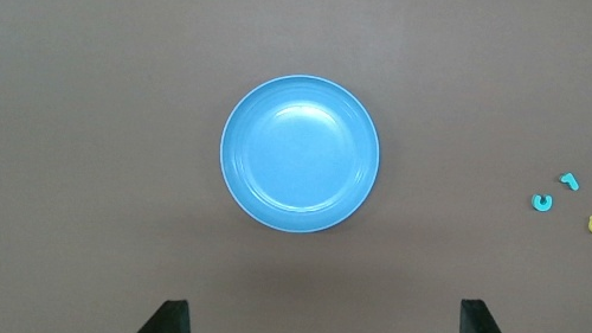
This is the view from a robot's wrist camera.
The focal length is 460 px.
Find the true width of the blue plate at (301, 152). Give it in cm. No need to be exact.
20 centimetres
